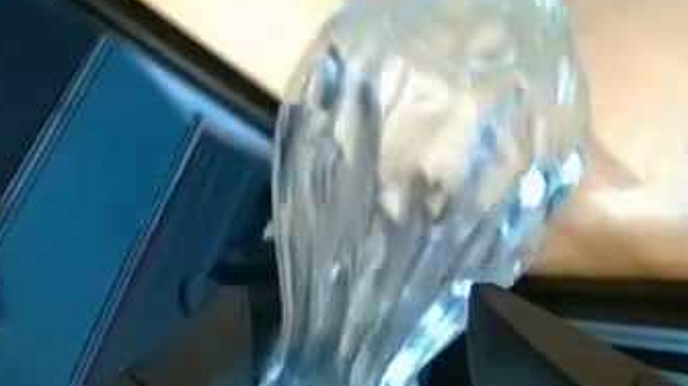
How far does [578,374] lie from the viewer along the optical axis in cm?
7.4

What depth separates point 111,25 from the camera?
213 mm

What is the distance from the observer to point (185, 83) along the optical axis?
22.9cm

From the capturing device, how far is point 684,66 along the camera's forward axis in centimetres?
15.5

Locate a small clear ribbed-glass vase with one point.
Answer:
[434,191]

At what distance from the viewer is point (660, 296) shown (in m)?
0.252

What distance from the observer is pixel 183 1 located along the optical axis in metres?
0.205

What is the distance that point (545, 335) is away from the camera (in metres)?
0.085

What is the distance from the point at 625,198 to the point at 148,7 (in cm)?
16.5

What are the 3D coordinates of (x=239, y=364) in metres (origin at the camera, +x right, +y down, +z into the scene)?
(-0.014, 0.022, 0.086)

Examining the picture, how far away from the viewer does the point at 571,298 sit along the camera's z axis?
0.911ft

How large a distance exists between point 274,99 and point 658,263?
15.2 cm

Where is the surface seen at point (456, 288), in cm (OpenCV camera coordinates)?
(2.0, 1.8, 12.4)
